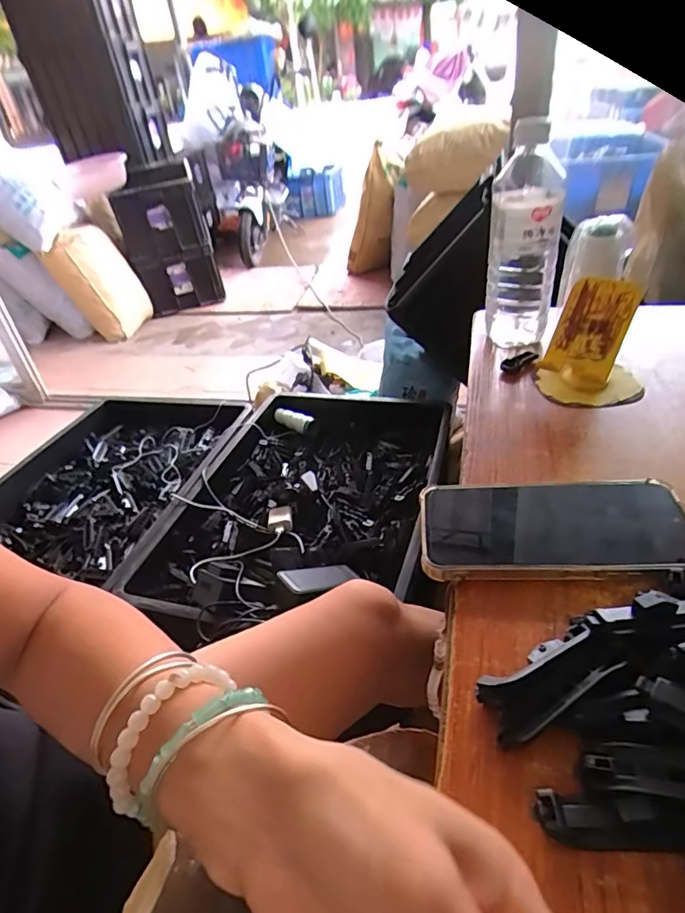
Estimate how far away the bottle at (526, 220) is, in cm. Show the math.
Edges: (533, 117), (517, 352)
True span ≈ 24.6 cm
Span in the image = √((533 - 517)² + (352 - 117)²) = 236 px
Focal length ≈ 500 px
Distance = focal length · true span / span in the image = 500 · 24.6 / 236 = 52.1 cm
